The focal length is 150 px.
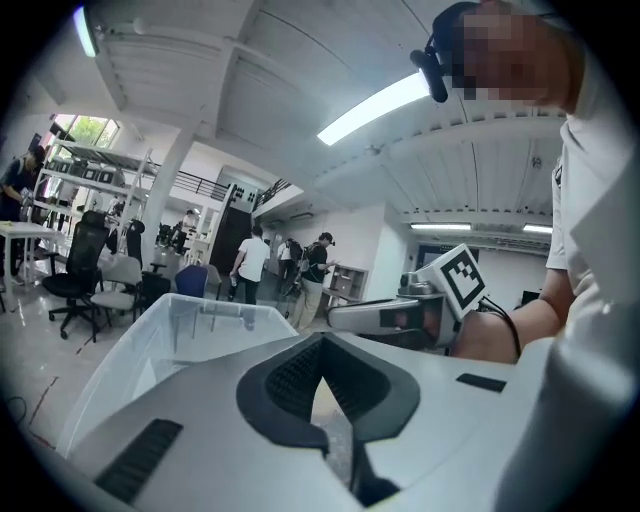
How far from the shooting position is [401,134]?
1360 mm

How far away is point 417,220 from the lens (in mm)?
3002

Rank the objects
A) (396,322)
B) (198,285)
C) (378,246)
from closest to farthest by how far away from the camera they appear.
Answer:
(396,322) → (198,285) → (378,246)

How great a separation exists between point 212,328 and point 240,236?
585.0 cm

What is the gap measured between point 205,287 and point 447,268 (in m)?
1.92

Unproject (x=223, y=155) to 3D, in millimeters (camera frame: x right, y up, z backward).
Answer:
(-4226, 4483, -5297)

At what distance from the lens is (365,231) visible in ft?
10.46

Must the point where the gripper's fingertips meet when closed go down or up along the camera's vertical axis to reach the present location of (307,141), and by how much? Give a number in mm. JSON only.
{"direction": "up", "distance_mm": 1746}

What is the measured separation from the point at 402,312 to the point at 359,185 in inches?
118.77

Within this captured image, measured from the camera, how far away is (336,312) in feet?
0.54

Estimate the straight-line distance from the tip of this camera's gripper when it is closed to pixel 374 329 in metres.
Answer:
0.06

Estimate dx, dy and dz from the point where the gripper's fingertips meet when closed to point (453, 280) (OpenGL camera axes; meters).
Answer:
(0.126, 0.029, -0.011)

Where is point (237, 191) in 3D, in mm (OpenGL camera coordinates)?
(-4915, 3932, -8069)

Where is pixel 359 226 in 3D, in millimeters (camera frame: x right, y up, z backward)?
(918, 685, -3334)

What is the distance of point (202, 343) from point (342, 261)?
3.21 m

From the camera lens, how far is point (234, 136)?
1.91 meters

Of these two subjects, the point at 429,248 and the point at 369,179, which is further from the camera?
the point at 429,248

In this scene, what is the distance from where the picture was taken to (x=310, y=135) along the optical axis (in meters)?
1.77

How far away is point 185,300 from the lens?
0.43 metres

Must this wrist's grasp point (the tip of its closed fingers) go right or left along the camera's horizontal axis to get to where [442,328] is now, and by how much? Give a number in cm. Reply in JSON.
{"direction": "right", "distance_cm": 11.2}

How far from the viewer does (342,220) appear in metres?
3.75

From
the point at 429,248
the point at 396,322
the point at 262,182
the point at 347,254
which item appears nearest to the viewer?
the point at 396,322

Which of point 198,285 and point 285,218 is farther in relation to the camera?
point 285,218

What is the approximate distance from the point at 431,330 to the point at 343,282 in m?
3.25

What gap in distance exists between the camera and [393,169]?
6.589 ft

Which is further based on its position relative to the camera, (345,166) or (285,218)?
(285,218)

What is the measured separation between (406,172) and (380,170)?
1.338ft
